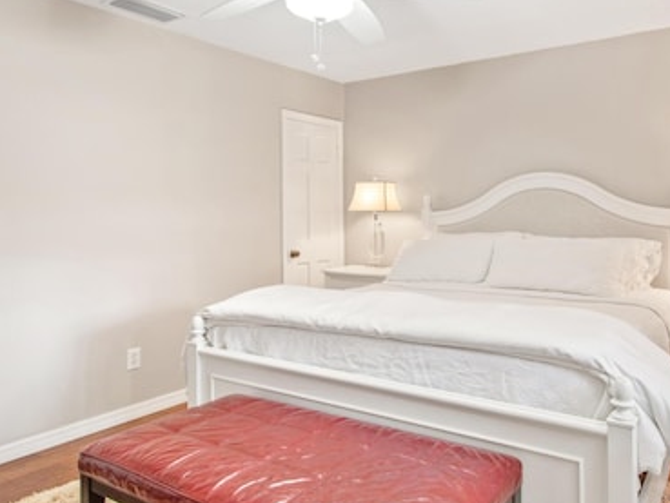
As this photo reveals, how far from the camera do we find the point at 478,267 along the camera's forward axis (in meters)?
3.21

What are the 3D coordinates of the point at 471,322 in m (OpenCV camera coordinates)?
(0.48, 0.24, 1.83)

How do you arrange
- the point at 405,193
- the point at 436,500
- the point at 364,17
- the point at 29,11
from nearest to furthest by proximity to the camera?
the point at 436,500, the point at 364,17, the point at 29,11, the point at 405,193

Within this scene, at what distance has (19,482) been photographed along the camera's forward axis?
109 inches

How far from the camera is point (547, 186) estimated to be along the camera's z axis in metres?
3.41

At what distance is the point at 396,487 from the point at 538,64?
9.95 ft

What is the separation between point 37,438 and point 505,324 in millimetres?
2499

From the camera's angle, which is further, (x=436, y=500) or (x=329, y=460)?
(x=329, y=460)

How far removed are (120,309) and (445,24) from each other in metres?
2.48

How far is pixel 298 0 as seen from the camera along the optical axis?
1.96 metres

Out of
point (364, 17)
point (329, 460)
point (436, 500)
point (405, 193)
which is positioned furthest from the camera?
point (405, 193)

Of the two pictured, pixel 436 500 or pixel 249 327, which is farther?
pixel 249 327

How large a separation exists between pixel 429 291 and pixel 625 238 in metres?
1.24

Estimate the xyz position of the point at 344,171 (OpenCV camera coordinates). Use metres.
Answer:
(0.10, -0.69, 4.64)

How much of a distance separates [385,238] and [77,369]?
2.25m

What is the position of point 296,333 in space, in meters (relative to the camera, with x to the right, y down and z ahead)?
(-0.13, 0.32, 2.24)

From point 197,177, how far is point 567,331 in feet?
8.73

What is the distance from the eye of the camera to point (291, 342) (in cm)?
225

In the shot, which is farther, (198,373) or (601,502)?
(198,373)

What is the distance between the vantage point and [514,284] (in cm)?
298

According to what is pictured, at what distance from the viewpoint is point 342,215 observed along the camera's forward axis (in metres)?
4.68

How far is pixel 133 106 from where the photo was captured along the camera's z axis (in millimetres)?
3330

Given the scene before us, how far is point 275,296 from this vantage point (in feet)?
8.21
